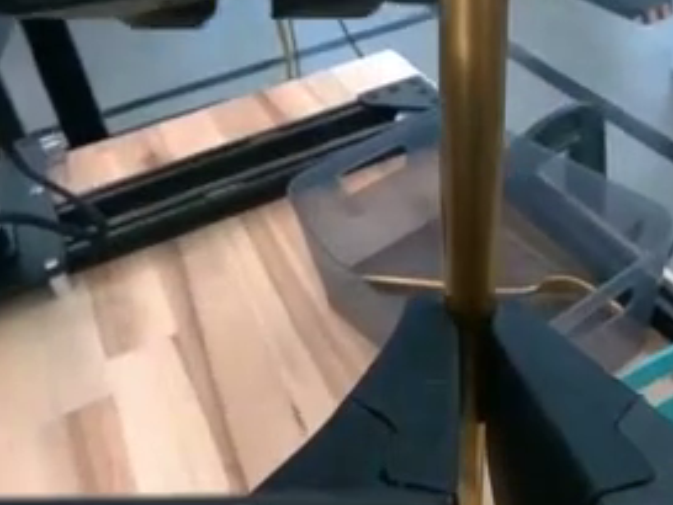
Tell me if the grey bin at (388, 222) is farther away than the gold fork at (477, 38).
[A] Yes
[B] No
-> A
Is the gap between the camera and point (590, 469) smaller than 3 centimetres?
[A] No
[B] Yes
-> A
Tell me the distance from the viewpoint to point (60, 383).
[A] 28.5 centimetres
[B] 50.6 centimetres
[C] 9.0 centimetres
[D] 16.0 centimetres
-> B
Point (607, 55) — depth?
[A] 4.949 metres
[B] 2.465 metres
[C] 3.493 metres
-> B
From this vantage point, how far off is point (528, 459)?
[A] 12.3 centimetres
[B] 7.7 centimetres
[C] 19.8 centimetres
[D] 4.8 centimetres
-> B
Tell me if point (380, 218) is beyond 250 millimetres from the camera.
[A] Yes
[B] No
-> A
